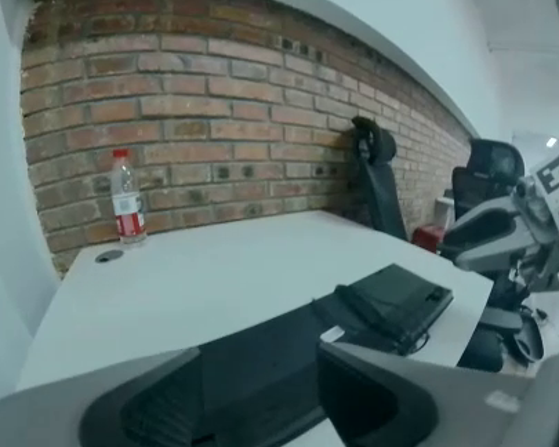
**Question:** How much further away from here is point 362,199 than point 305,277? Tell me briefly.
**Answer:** Depth difference is 60.9 cm.

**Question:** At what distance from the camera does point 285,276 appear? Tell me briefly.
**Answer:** That's 35.6 cm.

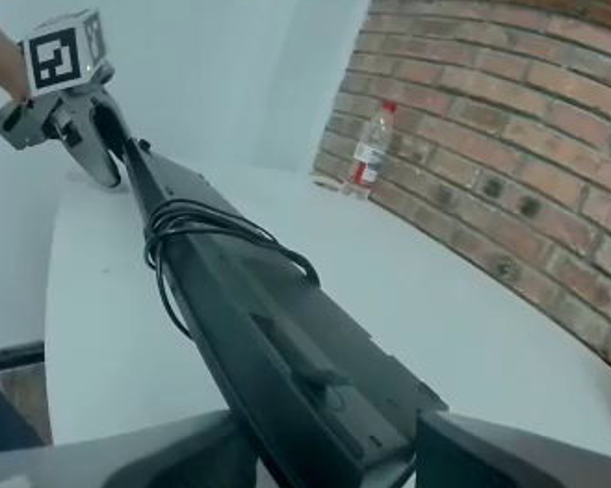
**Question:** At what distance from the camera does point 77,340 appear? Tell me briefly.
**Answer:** That's 13.6 cm.

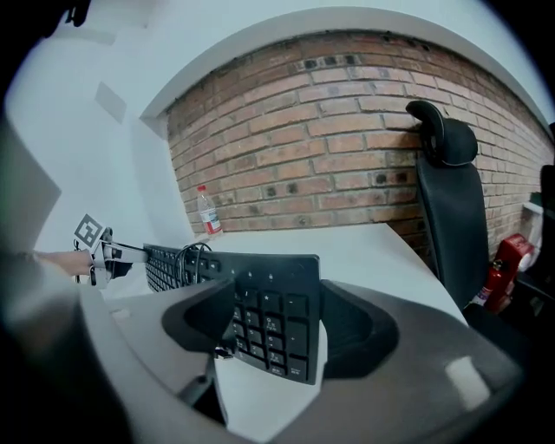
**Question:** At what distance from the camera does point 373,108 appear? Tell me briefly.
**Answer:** That's 27.7 cm.

